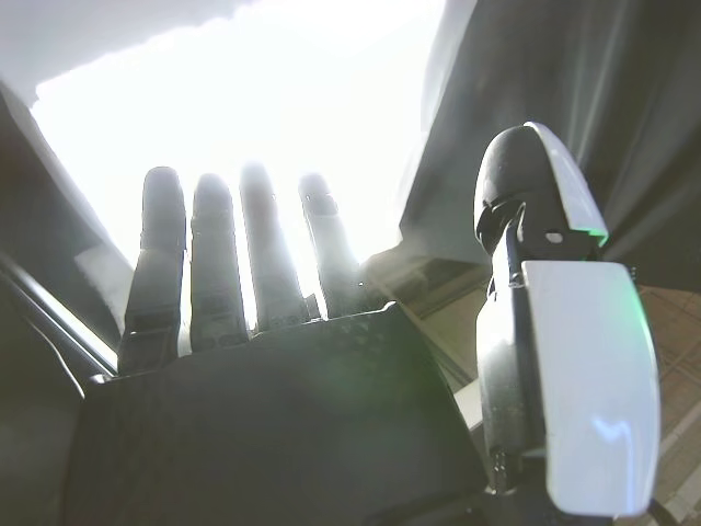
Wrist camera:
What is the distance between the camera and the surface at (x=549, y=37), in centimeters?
about 45.3 centimeters
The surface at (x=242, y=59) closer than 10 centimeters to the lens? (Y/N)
N
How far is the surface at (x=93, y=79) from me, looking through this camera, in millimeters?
about 244 millimeters
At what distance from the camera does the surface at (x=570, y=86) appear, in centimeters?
about 49.9 centimeters
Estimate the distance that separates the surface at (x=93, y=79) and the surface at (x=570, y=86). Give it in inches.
about 23.3 inches
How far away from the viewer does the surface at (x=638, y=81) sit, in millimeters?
about 483 millimeters
